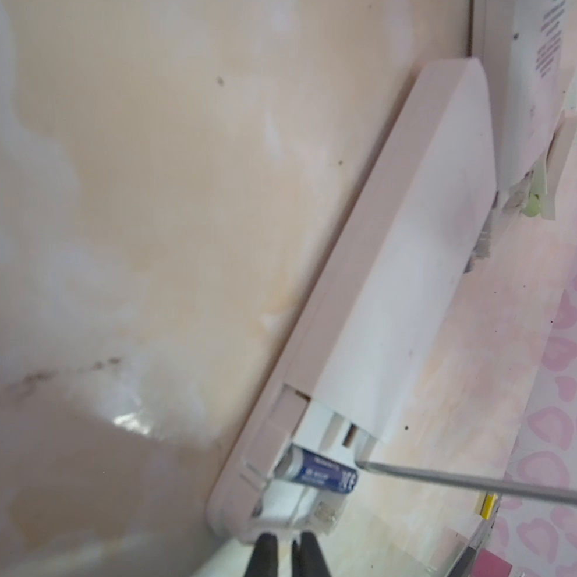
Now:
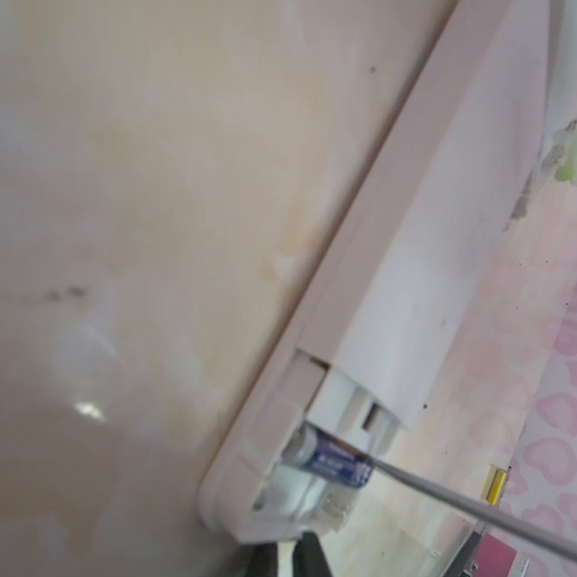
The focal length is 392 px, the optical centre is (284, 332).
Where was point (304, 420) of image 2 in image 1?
[291, 442]
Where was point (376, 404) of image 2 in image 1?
[354, 425]
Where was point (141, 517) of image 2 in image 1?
[157, 530]
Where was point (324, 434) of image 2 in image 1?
[309, 452]
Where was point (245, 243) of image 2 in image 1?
[239, 309]
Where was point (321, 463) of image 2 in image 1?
[309, 476]
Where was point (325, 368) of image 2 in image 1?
[307, 399]
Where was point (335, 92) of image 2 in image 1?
[309, 186]
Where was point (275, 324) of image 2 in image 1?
[265, 368]
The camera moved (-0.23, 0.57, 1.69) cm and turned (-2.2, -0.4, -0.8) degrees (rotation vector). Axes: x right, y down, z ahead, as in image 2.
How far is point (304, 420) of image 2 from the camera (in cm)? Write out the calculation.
In image 1: (291, 442)
Lens distortion: small, but non-square pixels can throw off triangulation
Depth ~ 7.0 cm
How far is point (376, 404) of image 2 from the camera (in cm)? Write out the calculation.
In image 1: (354, 425)
Lens distortion: small, but non-square pixels can throw off triangulation
Depth ~ 8.9 cm
